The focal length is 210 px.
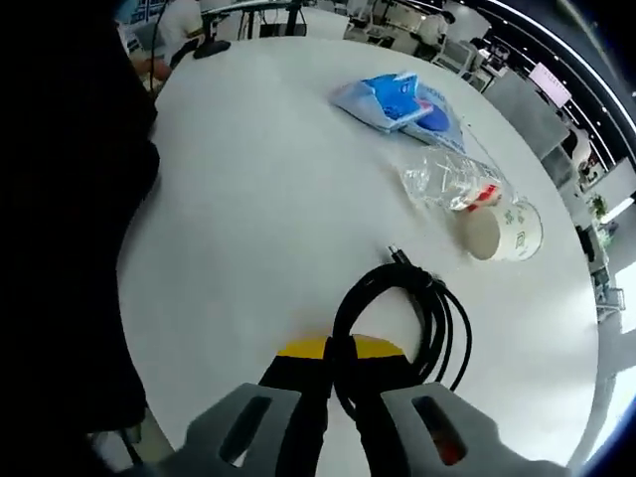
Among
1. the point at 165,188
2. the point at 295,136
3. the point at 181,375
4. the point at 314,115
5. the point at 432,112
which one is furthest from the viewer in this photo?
the point at 432,112

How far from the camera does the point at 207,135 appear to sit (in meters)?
0.180

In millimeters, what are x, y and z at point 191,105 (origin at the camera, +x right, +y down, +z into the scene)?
(-206, -192, 195)

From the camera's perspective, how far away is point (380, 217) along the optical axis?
185 mm

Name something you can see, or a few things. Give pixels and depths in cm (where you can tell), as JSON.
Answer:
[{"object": "crushed clear bottle", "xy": [449, 183]}, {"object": "coiled black cable", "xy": [437, 298]}, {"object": "white table", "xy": [258, 219], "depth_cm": 15.8}]

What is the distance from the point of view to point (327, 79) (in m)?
0.281

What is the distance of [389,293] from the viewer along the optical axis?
0.519 feet

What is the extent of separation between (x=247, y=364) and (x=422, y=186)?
0.226 meters

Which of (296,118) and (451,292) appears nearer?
(451,292)

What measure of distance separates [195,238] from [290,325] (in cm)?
10.0

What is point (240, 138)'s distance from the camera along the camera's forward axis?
0.614 ft

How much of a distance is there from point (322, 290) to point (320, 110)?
221mm

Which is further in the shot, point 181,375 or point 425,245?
point 425,245

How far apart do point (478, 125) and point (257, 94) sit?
50.0cm

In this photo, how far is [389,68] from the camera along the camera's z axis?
38.9 cm

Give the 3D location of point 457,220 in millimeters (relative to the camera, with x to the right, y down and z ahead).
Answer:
(136, -25, 210)

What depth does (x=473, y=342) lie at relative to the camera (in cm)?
15.6

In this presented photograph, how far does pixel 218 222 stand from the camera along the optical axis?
0.149 meters
